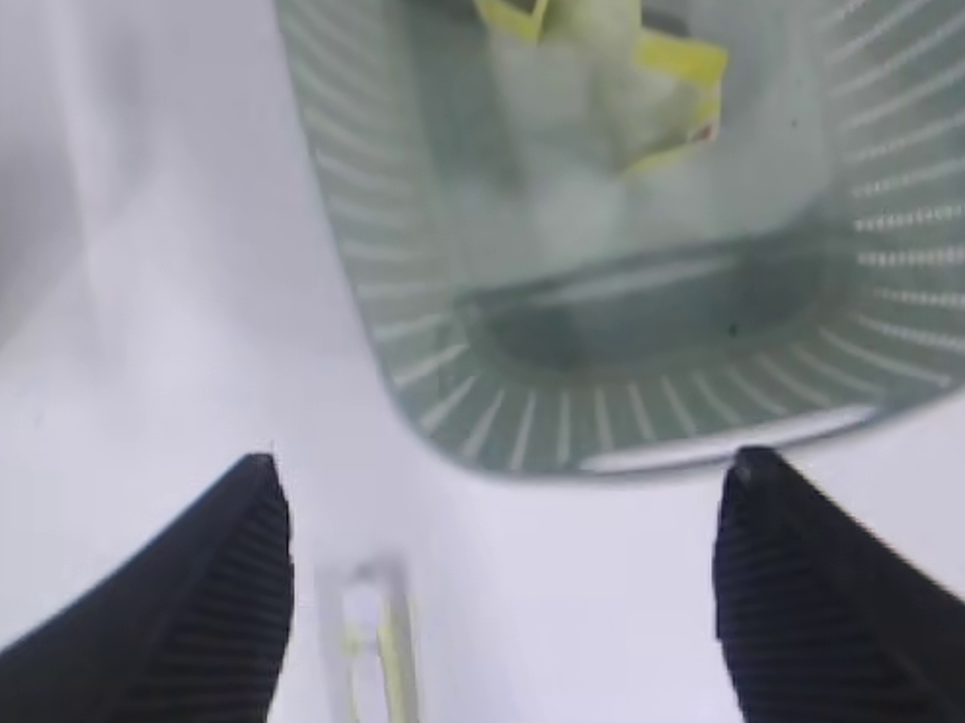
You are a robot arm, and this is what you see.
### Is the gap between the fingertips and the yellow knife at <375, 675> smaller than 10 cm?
nope

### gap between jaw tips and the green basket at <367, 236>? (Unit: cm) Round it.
16

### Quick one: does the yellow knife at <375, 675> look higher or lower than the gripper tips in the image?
lower

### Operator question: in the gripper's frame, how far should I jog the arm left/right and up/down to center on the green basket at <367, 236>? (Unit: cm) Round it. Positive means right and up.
(-3, -3)

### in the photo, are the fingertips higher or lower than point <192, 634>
higher

